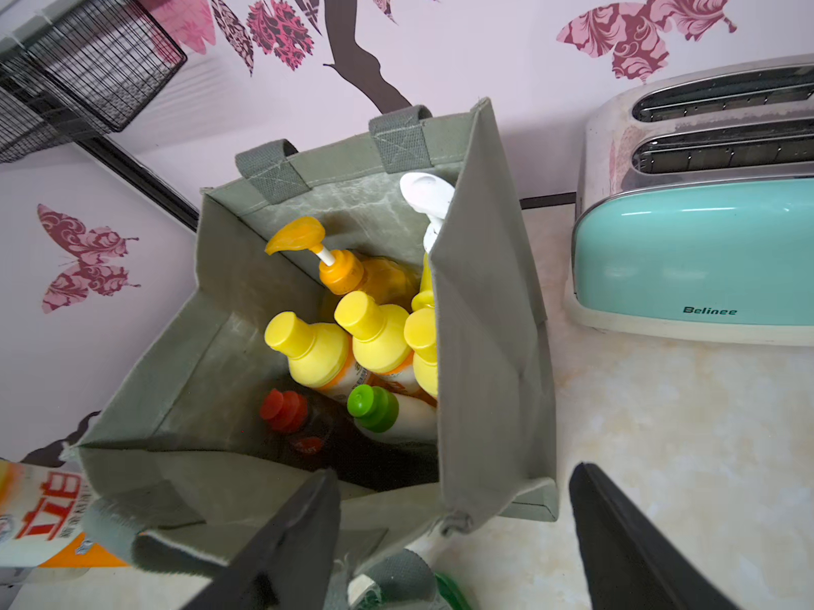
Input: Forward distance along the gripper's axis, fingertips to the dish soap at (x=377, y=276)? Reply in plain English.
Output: Still 23.7 centimetres.
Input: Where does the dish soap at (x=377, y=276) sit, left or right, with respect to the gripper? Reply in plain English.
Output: Left for the dish soap at (x=377, y=276).
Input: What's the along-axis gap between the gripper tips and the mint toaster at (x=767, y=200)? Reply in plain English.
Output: 17.9 centimetres more.
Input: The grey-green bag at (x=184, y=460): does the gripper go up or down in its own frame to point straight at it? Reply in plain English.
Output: You'd move down.
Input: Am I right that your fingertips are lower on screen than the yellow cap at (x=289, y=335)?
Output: Yes.
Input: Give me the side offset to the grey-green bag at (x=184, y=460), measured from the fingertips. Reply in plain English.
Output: Something like 17.8 centimetres left.
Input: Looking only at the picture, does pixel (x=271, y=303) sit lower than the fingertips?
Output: No.
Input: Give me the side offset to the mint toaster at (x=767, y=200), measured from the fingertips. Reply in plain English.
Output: Approximately 21.6 centimetres right.
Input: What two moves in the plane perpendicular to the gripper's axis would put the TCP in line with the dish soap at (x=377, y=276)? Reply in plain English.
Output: The gripper should go 7.7 centimetres left and 4.4 centimetres down.
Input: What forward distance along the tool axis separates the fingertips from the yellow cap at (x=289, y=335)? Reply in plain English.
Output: 15.9 centimetres.
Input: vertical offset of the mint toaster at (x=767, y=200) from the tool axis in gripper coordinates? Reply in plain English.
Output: The gripper should go 3.6 centimetres up.
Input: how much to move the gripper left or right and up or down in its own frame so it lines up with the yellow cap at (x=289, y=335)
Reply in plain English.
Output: Move 12.9 centimetres left and 5.7 centimetres down.
